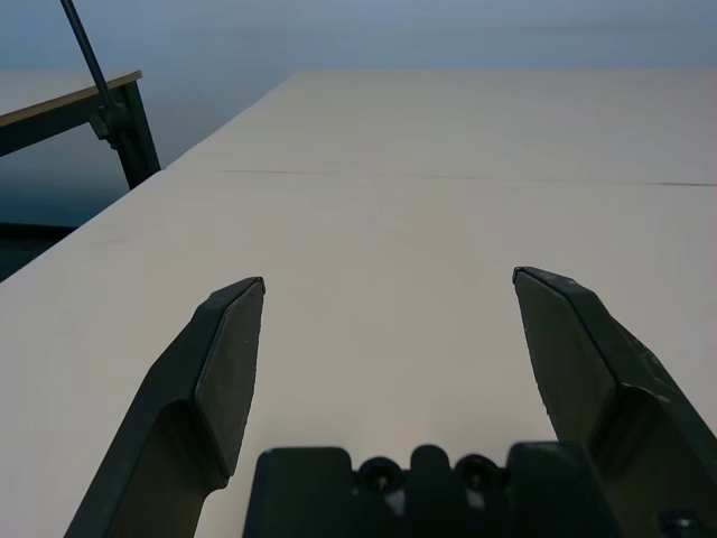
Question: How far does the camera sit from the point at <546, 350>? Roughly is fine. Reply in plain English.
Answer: The distance between the lens and the point at <546, 350> is 104 mm.

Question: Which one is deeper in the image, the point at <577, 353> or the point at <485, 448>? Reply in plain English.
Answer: Comparing how far the point at <485, 448> and the point at <577, 353> are from the camera, the farther is the point at <485, 448>.

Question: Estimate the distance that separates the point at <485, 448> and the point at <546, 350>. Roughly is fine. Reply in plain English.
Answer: From the point at <485, 448> to the point at <546, 350> it is 96 mm.

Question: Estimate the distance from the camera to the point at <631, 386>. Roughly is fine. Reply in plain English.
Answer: The point at <631, 386> is at a depth of 73 mm.

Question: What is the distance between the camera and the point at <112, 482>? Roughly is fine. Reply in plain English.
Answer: The camera's distance to the point at <112, 482> comes out to 63 mm.

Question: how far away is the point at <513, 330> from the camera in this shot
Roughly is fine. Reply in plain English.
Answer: In this image, the depth of the point at <513, 330> is roughly 247 mm.

